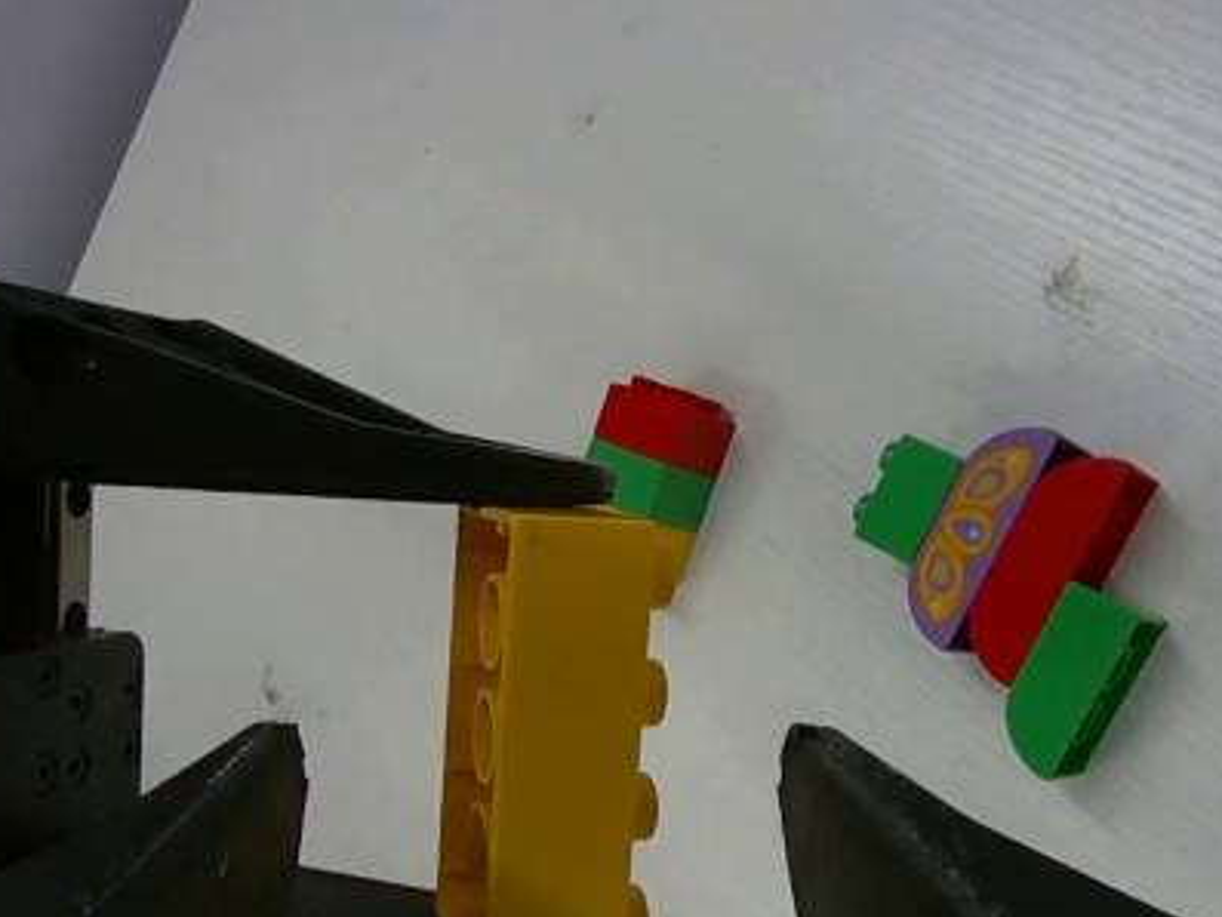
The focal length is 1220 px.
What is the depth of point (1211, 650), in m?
0.306
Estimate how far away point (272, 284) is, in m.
0.556
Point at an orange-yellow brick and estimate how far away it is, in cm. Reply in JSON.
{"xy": [558, 690], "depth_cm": 15.2}
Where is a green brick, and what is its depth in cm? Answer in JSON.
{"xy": [1091, 650], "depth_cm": 29.5}
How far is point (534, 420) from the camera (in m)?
0.451
